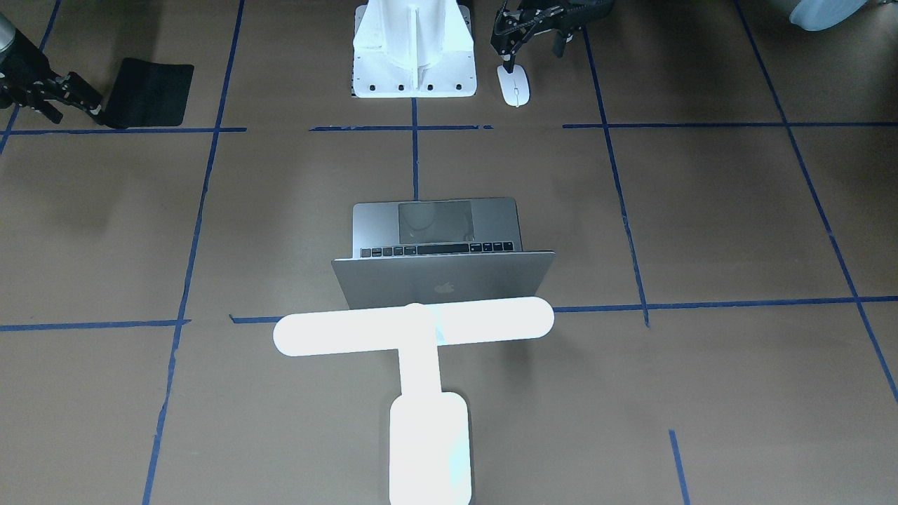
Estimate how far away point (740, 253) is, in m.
0.92
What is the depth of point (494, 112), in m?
1.02
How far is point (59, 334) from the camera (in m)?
0.79
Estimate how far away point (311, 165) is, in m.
0.95
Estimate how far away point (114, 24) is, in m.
1.07
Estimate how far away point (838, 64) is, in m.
1.13
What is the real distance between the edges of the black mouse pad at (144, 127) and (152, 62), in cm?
16.3
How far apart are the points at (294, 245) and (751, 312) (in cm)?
83.2
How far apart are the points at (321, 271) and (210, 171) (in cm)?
31.4
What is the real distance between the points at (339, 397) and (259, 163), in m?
0.48
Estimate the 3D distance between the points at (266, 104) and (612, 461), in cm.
93.4
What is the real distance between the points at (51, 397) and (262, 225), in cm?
41.2
